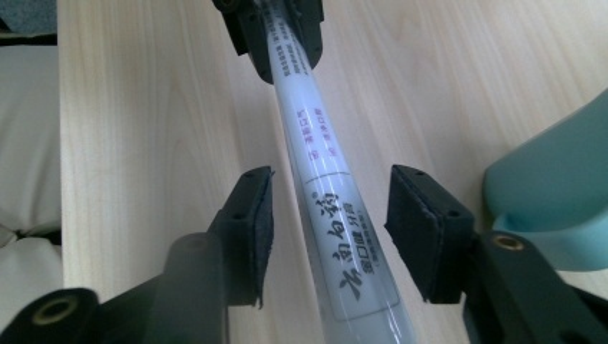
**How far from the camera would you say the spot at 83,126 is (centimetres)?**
19.4 cm

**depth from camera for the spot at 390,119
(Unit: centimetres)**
21.5 cm

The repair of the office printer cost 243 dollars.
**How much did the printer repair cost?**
The printer repair cost 243 dollars.

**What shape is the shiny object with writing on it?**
A long, thin cylinder

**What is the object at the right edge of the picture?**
It looks like a light blue-green mug, only partly in view.

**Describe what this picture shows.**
A long, pale, shiny tube with printed characters is held at its far end by a black gripper above a light wood-grain surface, with two dark jaws in the foreground and a blue-green mug to the right.

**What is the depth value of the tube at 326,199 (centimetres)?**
9.9 cm

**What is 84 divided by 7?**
12

